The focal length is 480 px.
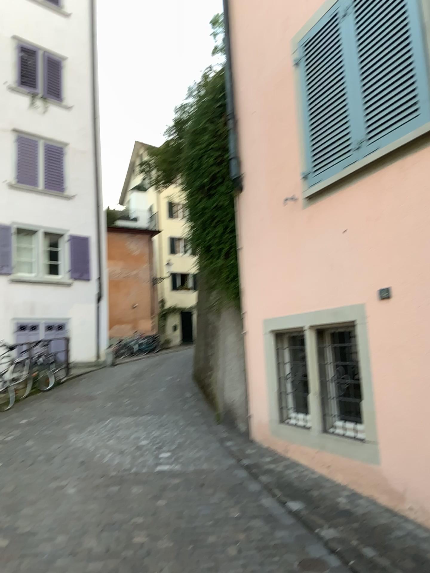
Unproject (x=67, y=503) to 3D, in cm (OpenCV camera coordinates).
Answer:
(-115, 169, 369)

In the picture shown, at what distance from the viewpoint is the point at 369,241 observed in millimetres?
3613

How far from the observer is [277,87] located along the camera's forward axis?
16.0 ft

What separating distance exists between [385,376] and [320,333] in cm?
91

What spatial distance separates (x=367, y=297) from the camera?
3.63 metres

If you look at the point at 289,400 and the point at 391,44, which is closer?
the point at 391,44

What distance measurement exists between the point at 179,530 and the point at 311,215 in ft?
9.17

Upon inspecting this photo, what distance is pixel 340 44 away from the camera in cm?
393

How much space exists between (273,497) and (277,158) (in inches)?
125

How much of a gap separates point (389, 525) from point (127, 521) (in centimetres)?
179

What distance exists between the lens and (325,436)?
13.6ft

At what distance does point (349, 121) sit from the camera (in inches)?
151

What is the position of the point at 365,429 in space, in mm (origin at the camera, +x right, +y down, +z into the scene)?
(1142, 1110, 3660)

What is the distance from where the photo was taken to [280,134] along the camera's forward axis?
4832mm

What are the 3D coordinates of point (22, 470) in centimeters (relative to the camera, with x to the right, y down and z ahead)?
(-181, 174, 448)

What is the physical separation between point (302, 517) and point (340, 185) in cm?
259

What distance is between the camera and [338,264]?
3.97 metres

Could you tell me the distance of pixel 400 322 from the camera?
3.28 meters

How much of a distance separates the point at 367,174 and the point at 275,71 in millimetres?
1915
